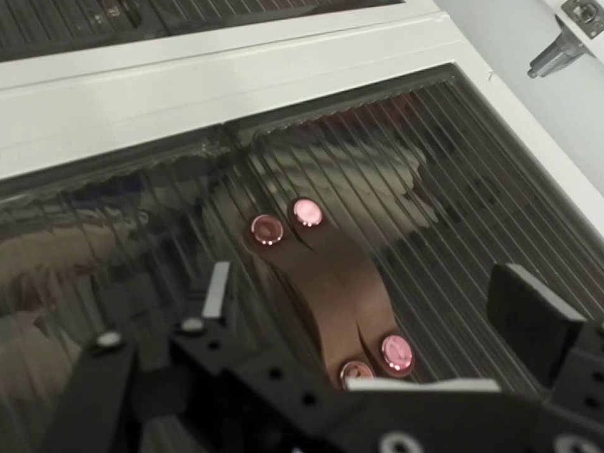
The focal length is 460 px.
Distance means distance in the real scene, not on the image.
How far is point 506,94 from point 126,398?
0.337 m

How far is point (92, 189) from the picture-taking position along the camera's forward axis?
0.217 metres

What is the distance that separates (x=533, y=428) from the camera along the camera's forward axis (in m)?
0.081

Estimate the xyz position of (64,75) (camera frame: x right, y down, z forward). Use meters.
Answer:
(-0.121, -0.077, 0.228)

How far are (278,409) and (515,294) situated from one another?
0.099 m

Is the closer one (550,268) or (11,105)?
(11,105)

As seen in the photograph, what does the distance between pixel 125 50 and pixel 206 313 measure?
7.40 inches

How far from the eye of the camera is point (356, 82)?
0.311 m

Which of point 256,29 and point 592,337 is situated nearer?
point 592,337

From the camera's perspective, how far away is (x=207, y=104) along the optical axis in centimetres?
25.4

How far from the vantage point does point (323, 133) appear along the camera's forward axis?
0.286 m

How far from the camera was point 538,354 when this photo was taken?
138 millimetres

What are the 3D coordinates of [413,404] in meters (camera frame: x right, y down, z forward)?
(0.022, 0.036, 0.094)

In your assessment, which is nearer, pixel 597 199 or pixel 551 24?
pixel 597 199

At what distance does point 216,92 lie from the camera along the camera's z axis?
0.855ft

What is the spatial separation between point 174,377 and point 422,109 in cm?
27.5

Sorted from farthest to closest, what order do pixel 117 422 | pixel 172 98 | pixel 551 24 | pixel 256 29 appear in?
pixel 551 24 → pixel 256 29 → pixel 172 98 → pixel 117 422

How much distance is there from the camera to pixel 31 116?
0.212 metres

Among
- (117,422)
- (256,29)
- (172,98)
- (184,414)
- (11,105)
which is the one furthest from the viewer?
(256,29)

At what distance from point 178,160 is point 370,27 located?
192 millimetres

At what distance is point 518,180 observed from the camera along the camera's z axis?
32.0cm

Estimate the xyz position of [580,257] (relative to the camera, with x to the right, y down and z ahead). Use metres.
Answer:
(0.176, 0.020, 0.305)

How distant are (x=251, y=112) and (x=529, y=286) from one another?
0.177 meters
